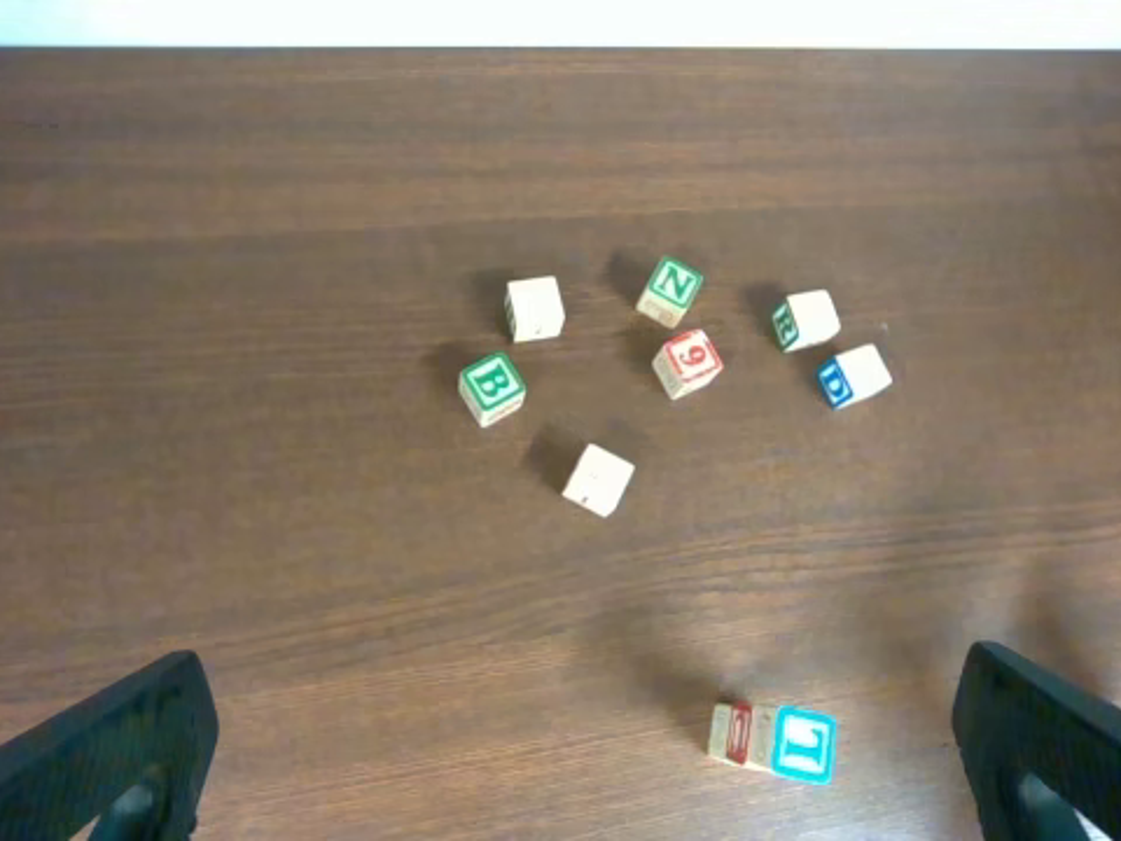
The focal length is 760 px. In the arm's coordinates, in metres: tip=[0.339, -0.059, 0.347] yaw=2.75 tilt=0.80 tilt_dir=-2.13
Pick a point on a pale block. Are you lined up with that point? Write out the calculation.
Pale block: pixel (533, 302)
Going straight down, the gripper lands at: (481, 682)
Gap right in the picture: about 0.018 m
Gap up in the picture: about 0.223 m
Picture right, in the arm's axes = (cos(yaw), sin(yaw)) = (cos(2.75), sin(2.75)) = (-0.924, 0.382)
Picture up, in the arm's axes = (-sin(yaw), cos(yaw)) = (-0.382, -0.924)
Move = gap right * picture right + gap up * picture up = 0.018 * (-0.924, 0.382) + 0.223 * (-0.382, -0.924) = (-0.102, -0.199) m
Target = tip + move = (0.339, -0.059) + (-0.102, -0.199) = (0.237, -0.258) m
Length of the move = sqrt((-0.102)^2 + (-0.199)^2) = 0.224 m
Lined up (within 0.02 m)? 0.224 >= 0.02, so no
